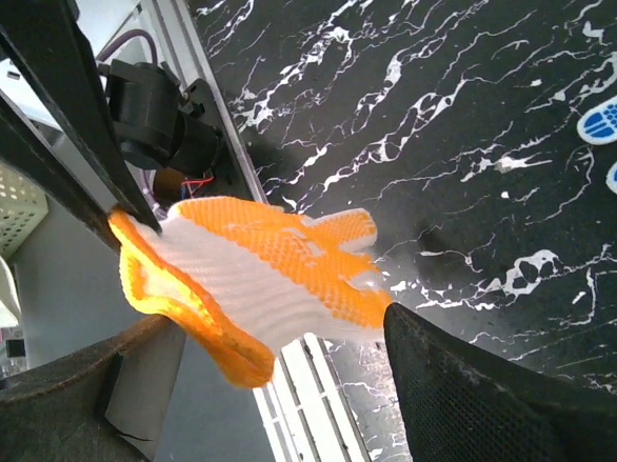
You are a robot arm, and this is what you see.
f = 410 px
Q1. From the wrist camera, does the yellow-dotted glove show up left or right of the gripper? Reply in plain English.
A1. Pretty sure it's left.

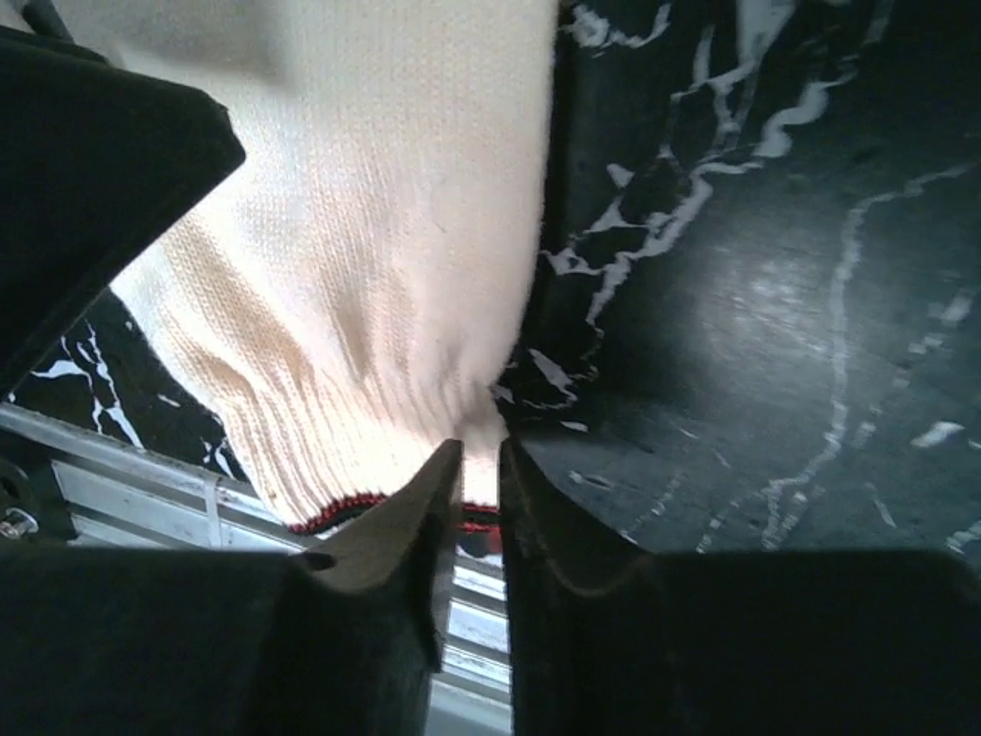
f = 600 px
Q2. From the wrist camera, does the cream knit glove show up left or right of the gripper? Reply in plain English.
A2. Pretty sure it's left.

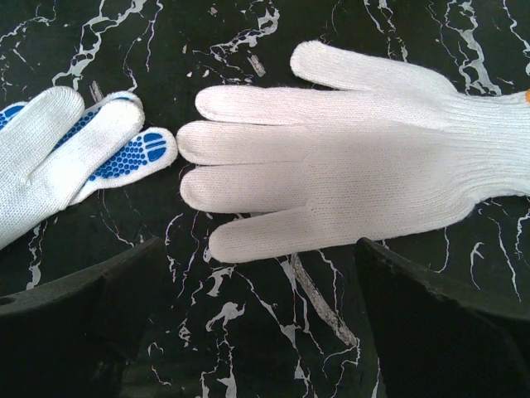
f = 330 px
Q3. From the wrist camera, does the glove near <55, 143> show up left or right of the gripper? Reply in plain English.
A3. Pretty sure it's left.

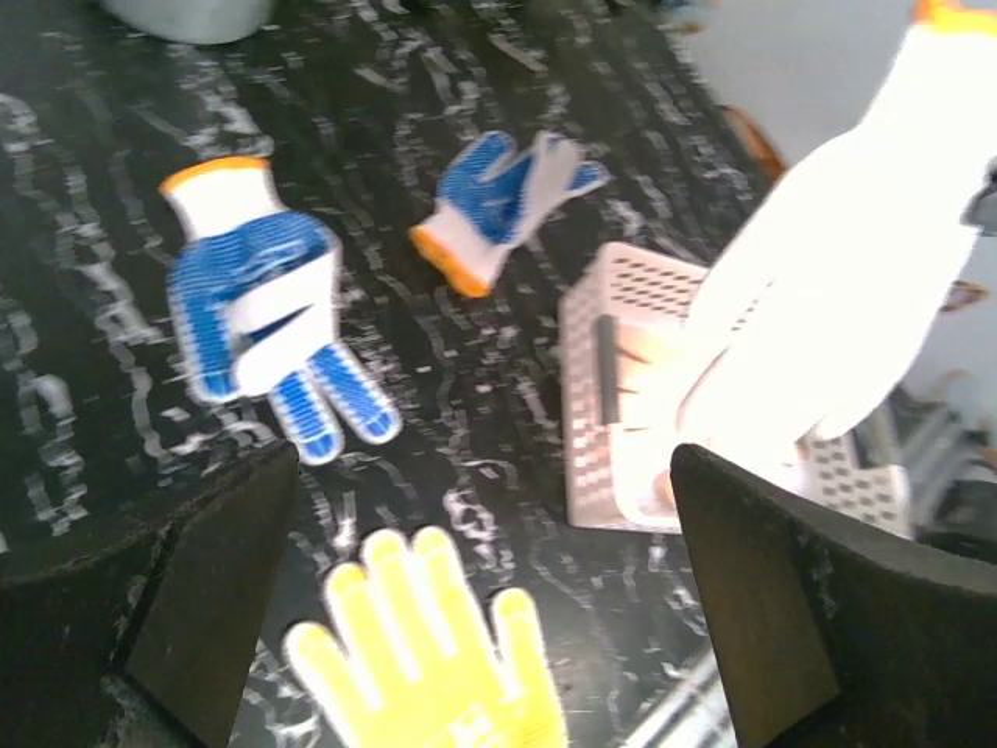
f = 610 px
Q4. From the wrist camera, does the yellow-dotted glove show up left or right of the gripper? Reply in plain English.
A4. Pretty sure it's left.

